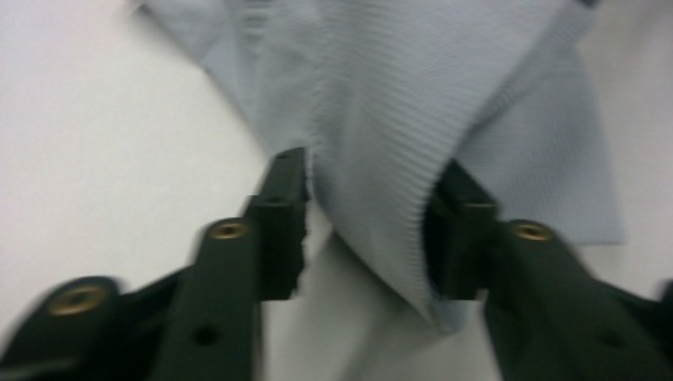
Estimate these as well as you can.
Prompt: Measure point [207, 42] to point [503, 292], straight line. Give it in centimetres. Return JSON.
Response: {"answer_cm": 17.0}

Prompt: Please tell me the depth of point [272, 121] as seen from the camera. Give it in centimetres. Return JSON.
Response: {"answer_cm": 13.6}

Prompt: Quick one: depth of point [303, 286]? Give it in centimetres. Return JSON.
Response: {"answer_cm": 11.4}

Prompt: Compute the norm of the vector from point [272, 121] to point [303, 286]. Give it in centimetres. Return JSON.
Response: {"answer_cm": 6.5}

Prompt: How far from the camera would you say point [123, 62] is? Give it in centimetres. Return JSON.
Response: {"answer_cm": 18.1}

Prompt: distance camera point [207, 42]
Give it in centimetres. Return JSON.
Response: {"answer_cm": 17.1}

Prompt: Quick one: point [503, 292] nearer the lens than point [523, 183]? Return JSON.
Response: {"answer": true}

